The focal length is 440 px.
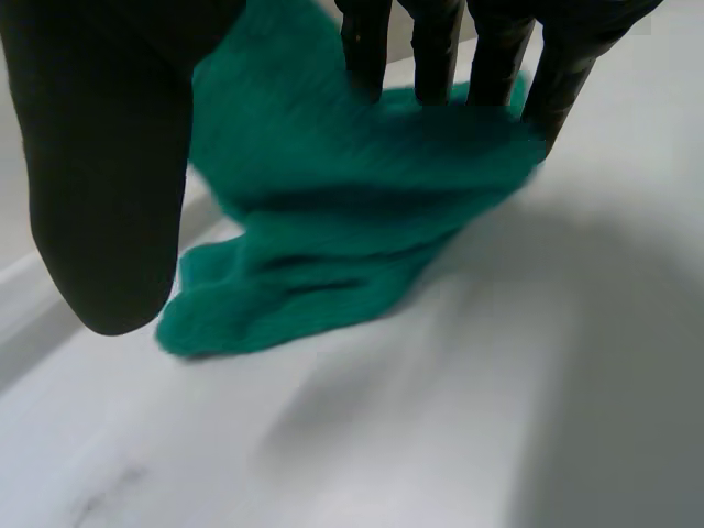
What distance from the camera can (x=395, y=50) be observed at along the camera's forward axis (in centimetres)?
69.9
